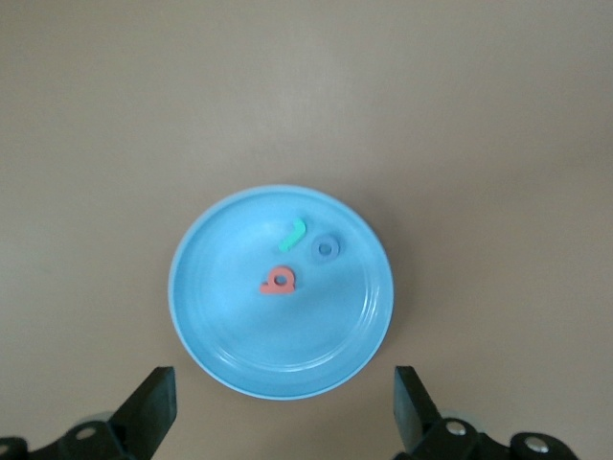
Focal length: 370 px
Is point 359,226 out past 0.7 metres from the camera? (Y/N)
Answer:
N
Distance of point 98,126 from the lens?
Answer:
0.325 metres
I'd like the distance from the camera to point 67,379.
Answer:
0.363 metres
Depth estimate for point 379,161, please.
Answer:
0.333 metres
